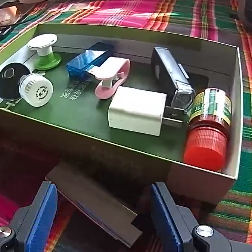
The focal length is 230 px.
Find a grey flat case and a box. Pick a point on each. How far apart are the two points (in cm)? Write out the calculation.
Grey flat case: pixel (94, 204), depth ≈ 13.4 cm
Box: pixel (65, 136), depth ≈ 14.6 cm
Difference across the image ≈ 4.5 cm
Depth difference = 14.6 − 13.4 = 1.2 cm
Total distance = √(difference across the image² + depth difference²) = √(4.5² + 1.2²) = 4.7 cm
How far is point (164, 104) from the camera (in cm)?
18.2
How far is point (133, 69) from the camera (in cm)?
23.1
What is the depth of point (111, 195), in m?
0.137
